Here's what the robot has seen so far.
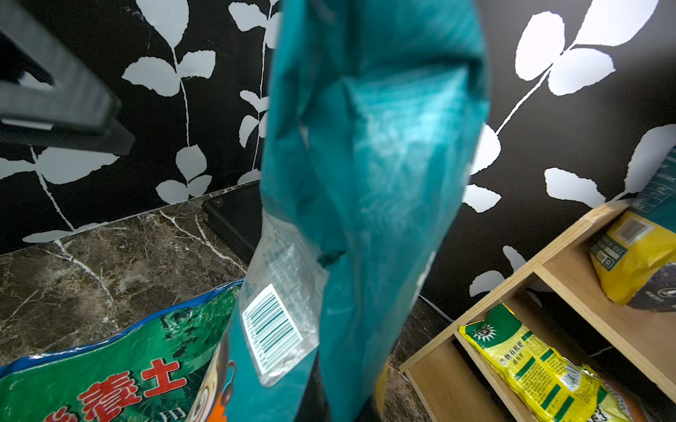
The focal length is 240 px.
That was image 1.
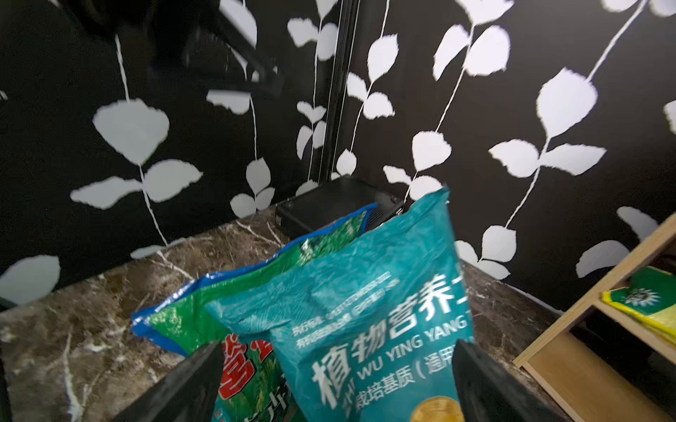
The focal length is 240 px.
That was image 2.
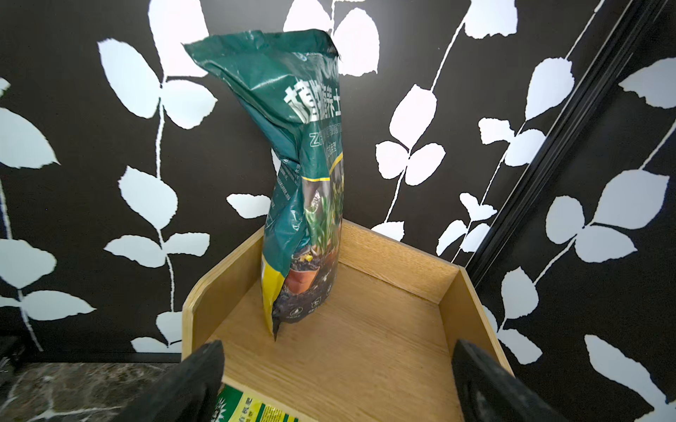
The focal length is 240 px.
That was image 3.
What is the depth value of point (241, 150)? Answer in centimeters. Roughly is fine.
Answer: Around 38 centimetres.
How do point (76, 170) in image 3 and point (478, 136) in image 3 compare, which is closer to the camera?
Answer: The nearer one is point (76, 170) in image 3.
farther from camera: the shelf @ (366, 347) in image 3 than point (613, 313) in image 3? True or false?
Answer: False.
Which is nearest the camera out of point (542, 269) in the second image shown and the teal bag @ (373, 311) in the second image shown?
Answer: The teal bag @ (373, 311) in the second image shown is nearer.
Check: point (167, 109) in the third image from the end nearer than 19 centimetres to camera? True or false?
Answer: False.
